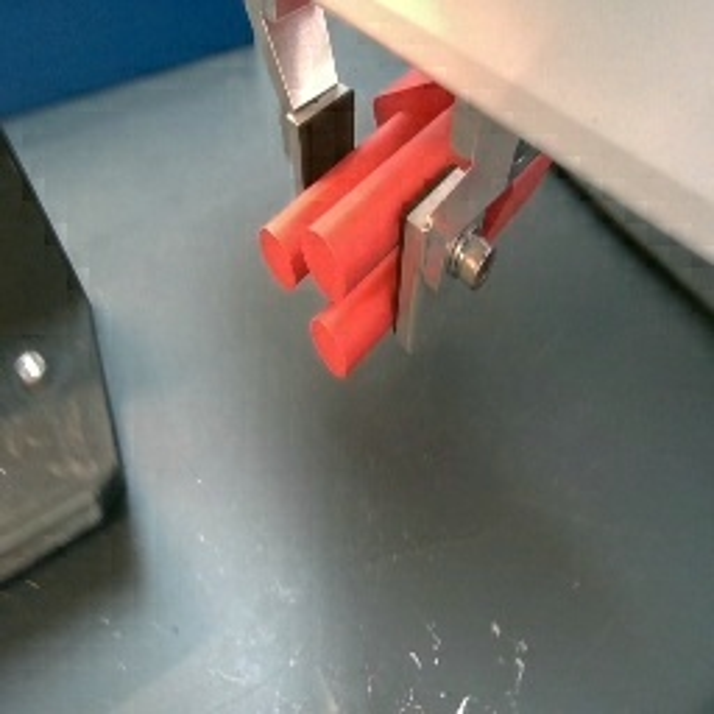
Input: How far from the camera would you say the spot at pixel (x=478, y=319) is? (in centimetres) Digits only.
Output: 20.1
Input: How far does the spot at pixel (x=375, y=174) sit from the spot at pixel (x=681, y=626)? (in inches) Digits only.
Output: 5.8
